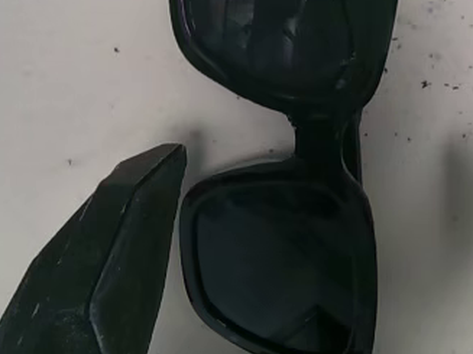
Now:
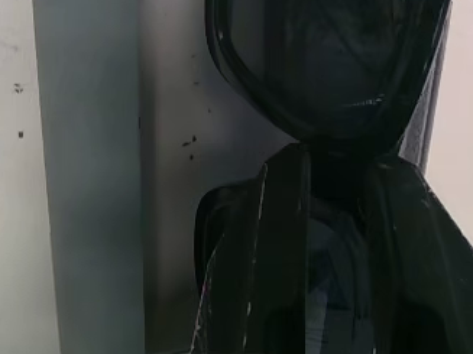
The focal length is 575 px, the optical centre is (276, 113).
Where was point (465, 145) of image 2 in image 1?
out of view
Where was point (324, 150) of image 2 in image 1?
moved
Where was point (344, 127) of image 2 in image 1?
moved
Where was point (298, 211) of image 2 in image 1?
on the gripper
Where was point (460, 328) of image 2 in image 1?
on the gripper
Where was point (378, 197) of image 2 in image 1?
on the gripper
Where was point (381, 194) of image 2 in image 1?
on the gripper
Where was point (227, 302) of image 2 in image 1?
on the gripper
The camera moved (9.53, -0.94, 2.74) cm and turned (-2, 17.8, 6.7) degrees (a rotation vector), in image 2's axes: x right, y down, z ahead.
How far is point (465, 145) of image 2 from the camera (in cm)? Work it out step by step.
In image 1: out of view, so can't triangulate
Depth by eye ~ 21.5 cm
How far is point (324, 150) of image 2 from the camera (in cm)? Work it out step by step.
In image 1: it moved, so can't triangulate
Depth by eye ~ 12.3 cm
